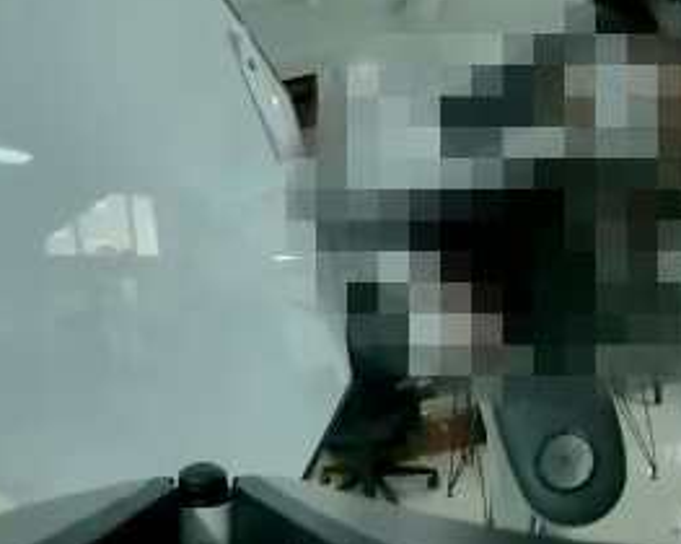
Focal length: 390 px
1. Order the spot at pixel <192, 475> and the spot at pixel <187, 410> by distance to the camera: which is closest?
spot at pixel <192, 475>
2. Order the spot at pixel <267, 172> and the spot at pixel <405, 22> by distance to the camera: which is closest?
spot at pixel <267, 172>
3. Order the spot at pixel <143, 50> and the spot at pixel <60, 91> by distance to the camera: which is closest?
spot at pixel <60, 91>
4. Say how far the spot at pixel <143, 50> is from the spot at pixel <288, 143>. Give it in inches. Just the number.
24.3
